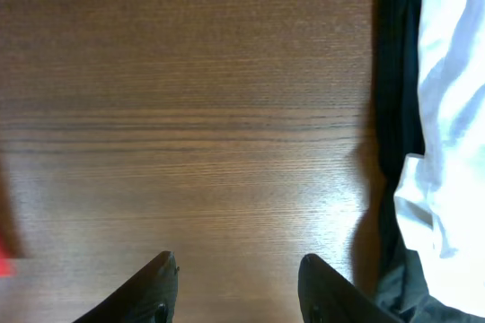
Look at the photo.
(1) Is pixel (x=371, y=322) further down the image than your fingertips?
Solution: Yes
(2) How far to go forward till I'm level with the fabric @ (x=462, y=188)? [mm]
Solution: Approx. 100 mm
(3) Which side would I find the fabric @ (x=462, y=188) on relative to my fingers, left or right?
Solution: Right
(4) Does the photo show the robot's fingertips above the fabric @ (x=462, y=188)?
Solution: No
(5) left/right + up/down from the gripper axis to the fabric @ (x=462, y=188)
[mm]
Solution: Right by 152 mm; down by 28 mm
